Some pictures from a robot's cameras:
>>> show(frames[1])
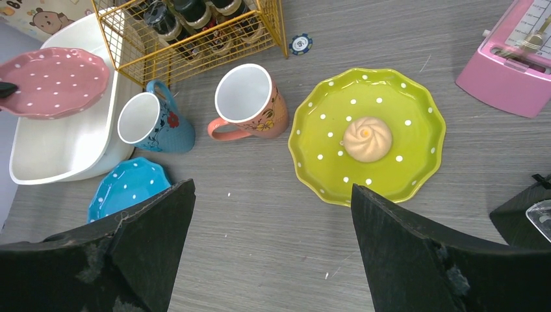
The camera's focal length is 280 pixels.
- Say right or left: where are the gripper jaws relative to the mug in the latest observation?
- right
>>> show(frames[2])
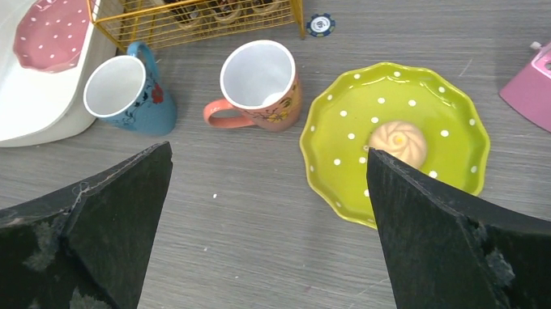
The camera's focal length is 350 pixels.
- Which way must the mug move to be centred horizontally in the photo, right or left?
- right
